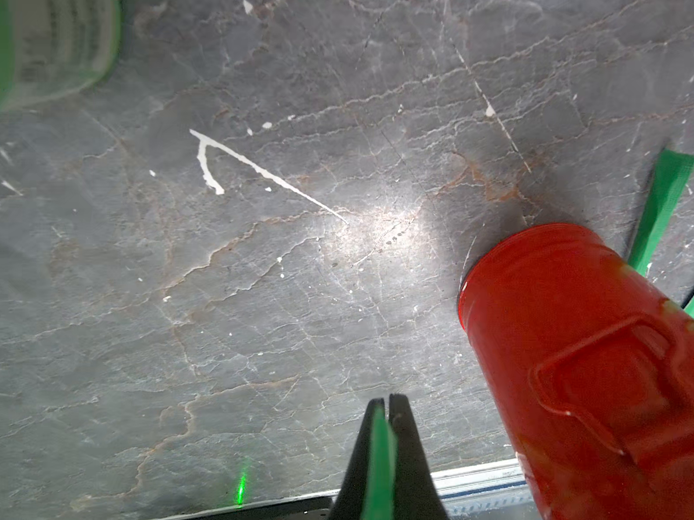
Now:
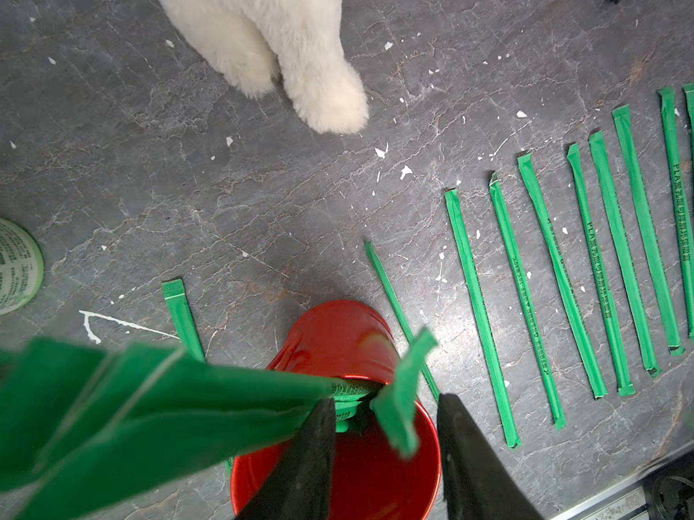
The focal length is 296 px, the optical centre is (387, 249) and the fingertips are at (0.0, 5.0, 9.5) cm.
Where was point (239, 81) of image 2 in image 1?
out of view
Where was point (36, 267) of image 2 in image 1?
[110, 7]
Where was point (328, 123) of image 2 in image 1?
out of view
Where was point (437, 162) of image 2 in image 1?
out of view
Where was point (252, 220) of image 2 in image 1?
[534, 45]
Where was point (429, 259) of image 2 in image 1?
out of view
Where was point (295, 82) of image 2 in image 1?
out of view
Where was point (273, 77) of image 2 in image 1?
out of view
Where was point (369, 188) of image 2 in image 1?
out of view
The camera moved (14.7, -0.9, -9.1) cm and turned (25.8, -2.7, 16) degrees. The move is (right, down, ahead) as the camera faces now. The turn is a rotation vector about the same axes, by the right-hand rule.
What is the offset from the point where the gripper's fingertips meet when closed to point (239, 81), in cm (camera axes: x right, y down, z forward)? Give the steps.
In image 1: out of view, so can't triangulate
Depth ≈ 19.7 cm
Right of the camera ≈ -9.9 cm
Down from the camera ≈ -10.5 cm
From the fingertips = (right, down, depth) − fingertips = (-9.9, -10.5, 19.7) − (0.0, 5.0, 9.5) = (-9.9, -15.5, 10.2) cm
Would closing now pinch that exact spot? no
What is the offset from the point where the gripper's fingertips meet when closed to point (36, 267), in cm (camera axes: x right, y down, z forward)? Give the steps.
In image 1: (110, 7)
Lens distortion: small
With the camera's turn undone = (110, 7) rotated by (-25.8, 2.7, -16) degrees = (148, 243)
Disparity in x = 148 − 36 = 112 px
Pixels from centre = 148 − 387 = -239 px
Depth = (focal length × move right − pixels from centre × move ahead) / disparity = (296 × 14.7 − (-239) × (-9.1)) / 112 = (4351.2 − 2174.9) / 112 = 2176.3 / 112 = 19.4 cm
Right of the camera = (x − centre x) × depth / focal length = (36 − 387) × 19.4 / 296 = -23.0 cm
Down from the camera = (y − centre y) × depth / focal length = (267 − 249) × 19.4 / 296 = 1.2 cm
From the fingertips = (right, down, depth) − fingertips = (-23.0, 1.2, 19.4) − (0.0, 5.0, 9.5) = (-23.0, -3.8, 9.9) cm
Would closing now pinch that exact spot? no
